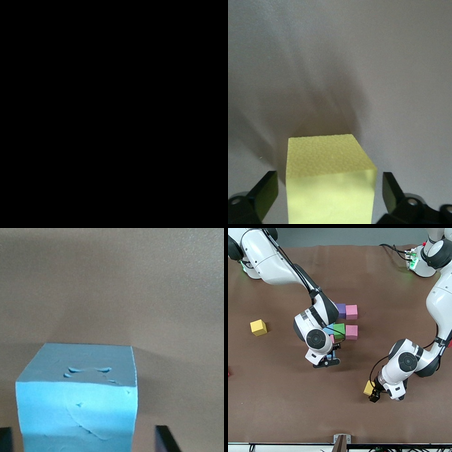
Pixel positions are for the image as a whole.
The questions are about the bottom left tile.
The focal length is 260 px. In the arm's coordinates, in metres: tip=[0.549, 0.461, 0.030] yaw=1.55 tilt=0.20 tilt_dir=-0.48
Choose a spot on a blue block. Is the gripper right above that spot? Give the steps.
Blue block: pixel (76, 411)
Spot straight below the gripper: (84, 432)
Offset right in the picture ≈ 0.001 m
Offset up in the picture ≈ 0.035 m
Picture right, in the arm's axes = (cos(yaw), sin(yaw)) = (cos(1.55), sin(1.55)) = (0.021, 1.000)
Picture up, in the arm's axes = (-sin(yaw), cos(yaw)) = (-1.000, 0.021)
Move = offset right * picture right + offset up * picture up = 0.001 * (0.021, 1.000) + 0.035 * (-1.000, 0.021) = (-0.035, 0.002) m
New position = tip + move = (0.549, 0.461) + (-0.035, 0.002) = (0.514, 0.463) m
Distance to move = sqrt((-0.035)^2 + 0.002^2) = 0.035 m
Lined up (within 0.02 m)? 0.035 >= 0.02, so no
